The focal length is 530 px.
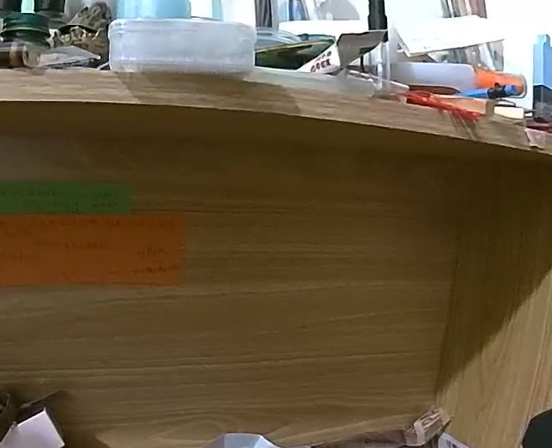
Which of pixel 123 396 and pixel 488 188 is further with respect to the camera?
pixel 488 188

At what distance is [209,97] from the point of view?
24.0 centimetres

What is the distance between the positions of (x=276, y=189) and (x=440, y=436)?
0.351 metres

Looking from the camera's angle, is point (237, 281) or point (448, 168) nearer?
point (237, 281)

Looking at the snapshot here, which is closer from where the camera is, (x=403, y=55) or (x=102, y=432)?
(x=403, y=55)

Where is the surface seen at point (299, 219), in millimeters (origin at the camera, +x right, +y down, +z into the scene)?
(22, -5, 507)

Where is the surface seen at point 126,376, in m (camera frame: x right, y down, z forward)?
(-0.135, 0.139, 0.453)

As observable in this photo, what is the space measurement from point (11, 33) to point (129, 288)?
256mm

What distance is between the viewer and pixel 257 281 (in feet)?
1.627

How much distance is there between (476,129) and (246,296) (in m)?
0.272

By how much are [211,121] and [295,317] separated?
0.890 ft

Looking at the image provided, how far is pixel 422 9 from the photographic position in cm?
54.7

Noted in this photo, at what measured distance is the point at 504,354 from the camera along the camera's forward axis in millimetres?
504

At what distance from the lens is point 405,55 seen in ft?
1.204

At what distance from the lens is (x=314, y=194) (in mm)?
510

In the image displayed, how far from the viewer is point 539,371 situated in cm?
45.7

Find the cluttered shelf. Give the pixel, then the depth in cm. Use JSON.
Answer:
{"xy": [79, 100], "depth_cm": 21.7}

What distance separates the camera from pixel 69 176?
41.8 cm
